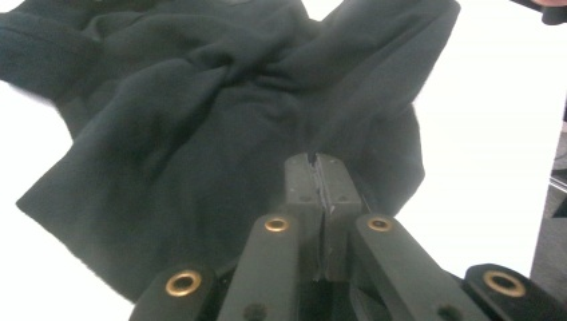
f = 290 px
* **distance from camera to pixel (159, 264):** 15.7 cm
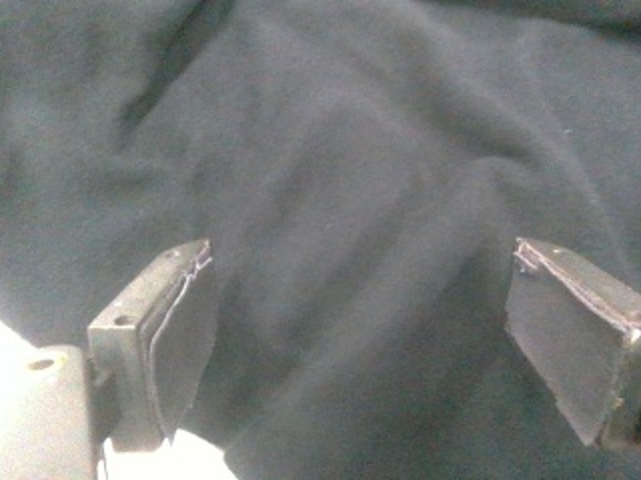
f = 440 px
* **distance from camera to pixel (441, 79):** 16.7 cm
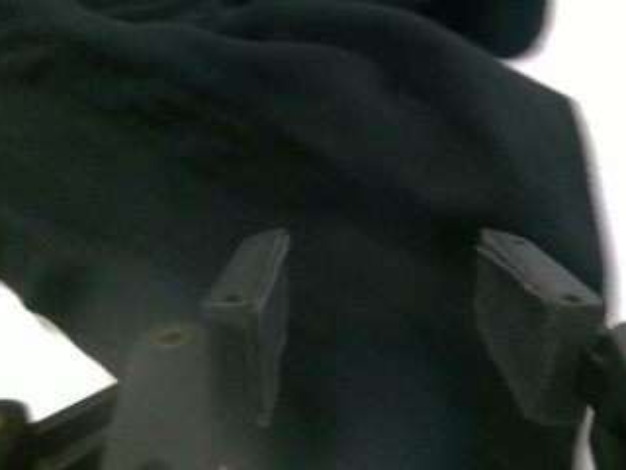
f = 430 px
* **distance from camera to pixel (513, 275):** 8.1 cm
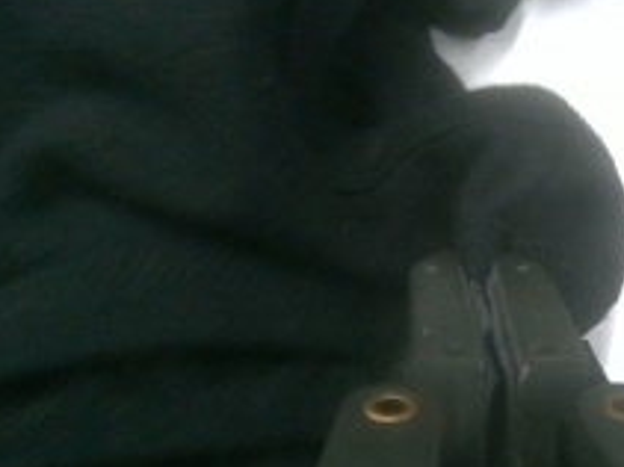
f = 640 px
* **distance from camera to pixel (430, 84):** 15.4 cm
